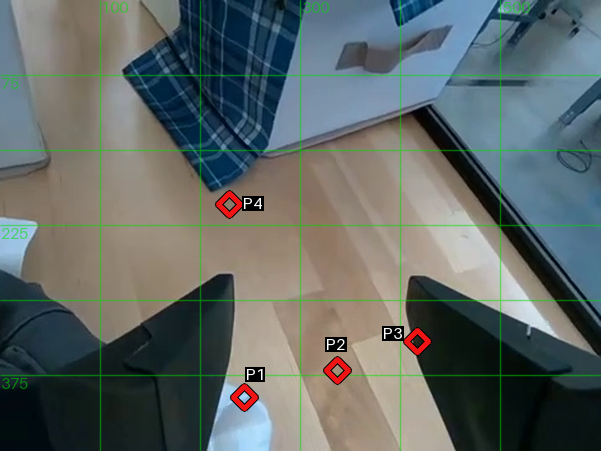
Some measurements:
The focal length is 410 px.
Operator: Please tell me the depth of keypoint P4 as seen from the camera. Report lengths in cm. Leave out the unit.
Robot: 36.6
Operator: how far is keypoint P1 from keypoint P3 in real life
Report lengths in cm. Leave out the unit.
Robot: 18.9
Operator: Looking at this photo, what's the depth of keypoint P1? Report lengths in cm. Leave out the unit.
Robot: 25.7
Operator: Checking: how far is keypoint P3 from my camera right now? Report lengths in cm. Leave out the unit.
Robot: 10.0
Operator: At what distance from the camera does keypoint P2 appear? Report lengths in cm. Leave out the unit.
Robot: 30.8
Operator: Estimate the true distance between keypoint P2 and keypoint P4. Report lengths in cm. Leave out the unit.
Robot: 16.9
